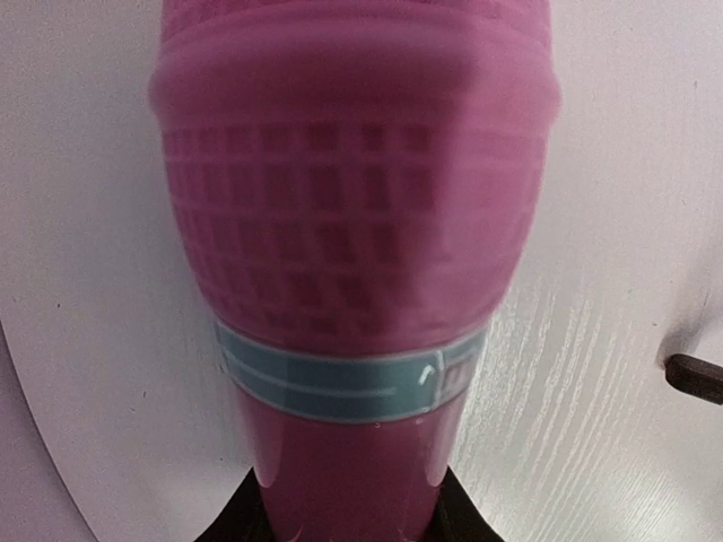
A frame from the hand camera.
| distance to the spot at pixel (66, 474) minus distance to the spot at pixel (556, 220) | 2.3 centimeters |
| measured depth of the spot at pixel (574, 277) | 8.1 centimeters |
| the spot at pixel (620, 464) depth value | 10.2 centimeters |
| camera range to the spot at pixel (637, 156) | 7.2 centimeters |
| the spot at pixel (672, 337) camera distance | 8.7 centimeters |
